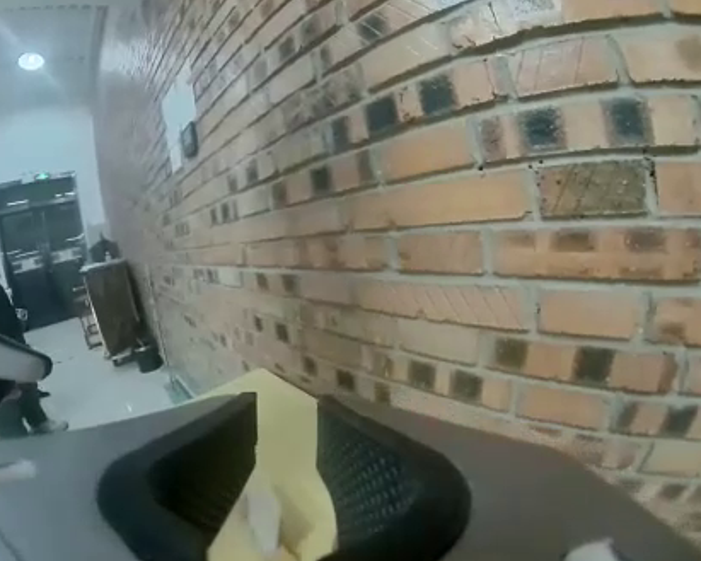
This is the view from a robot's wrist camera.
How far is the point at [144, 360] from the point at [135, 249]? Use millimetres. 1056 millimetres
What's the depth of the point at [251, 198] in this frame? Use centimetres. 50.7 centimetres
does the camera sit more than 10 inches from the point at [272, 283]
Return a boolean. True
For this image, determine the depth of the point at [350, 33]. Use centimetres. 27.9 centimetres
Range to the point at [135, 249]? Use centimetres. 163.2 centimetres
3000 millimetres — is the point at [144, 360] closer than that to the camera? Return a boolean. True
